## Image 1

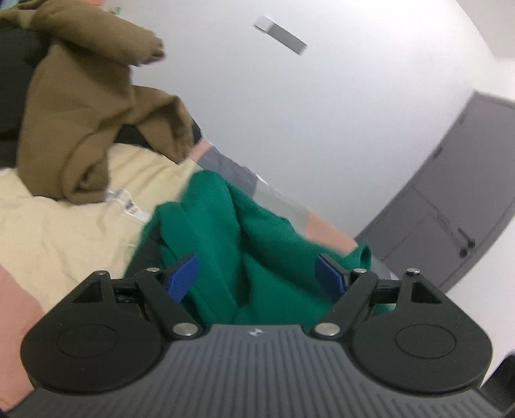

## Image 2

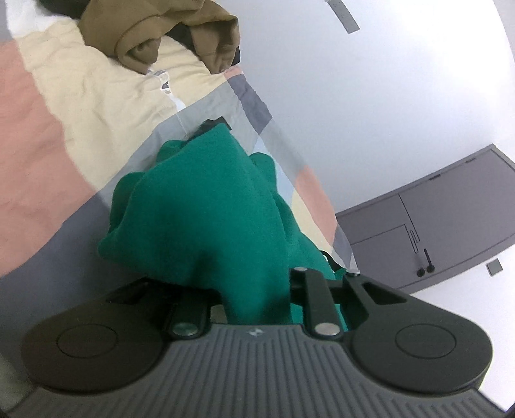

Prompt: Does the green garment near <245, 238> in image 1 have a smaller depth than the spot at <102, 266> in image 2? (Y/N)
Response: N

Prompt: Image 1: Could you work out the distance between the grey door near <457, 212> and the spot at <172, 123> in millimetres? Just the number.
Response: 1638

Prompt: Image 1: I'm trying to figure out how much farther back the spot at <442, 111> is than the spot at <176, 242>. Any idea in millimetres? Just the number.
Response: 1104

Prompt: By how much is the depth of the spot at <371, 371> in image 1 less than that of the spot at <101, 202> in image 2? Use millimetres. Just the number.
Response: 158

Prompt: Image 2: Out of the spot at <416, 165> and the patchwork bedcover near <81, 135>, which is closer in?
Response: patchwork bedcover near <81, 135>

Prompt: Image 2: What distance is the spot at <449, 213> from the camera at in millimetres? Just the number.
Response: 1310

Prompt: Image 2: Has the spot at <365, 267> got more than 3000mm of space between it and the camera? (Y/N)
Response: N

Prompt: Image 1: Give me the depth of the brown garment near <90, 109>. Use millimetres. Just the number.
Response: 267

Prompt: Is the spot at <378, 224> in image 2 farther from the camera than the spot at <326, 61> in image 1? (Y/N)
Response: Y

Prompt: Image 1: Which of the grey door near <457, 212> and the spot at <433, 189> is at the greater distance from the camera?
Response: spot at <433, 189>

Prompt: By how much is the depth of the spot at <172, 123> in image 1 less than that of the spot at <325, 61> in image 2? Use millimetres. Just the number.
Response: 882

